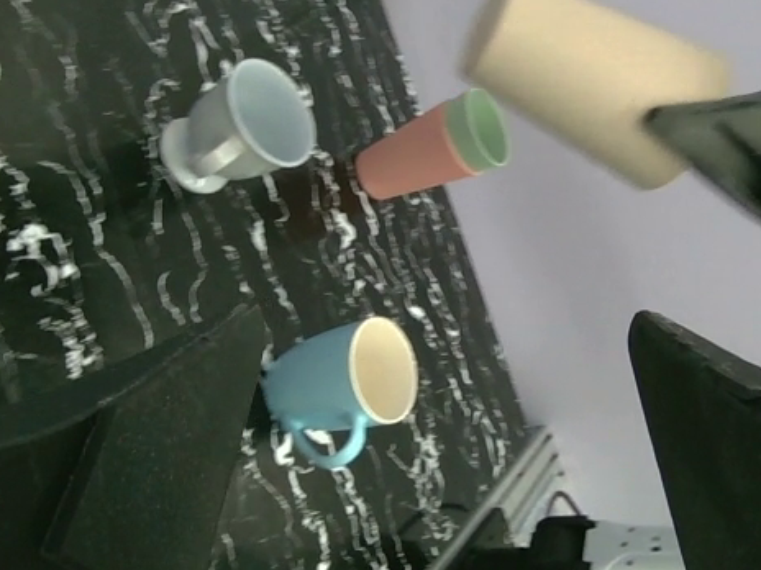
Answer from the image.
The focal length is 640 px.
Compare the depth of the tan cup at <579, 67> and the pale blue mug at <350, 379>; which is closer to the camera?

The tan cup, I think.

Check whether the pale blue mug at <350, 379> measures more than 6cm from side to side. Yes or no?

Yes

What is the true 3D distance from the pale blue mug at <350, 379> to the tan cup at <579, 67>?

approx 271mm

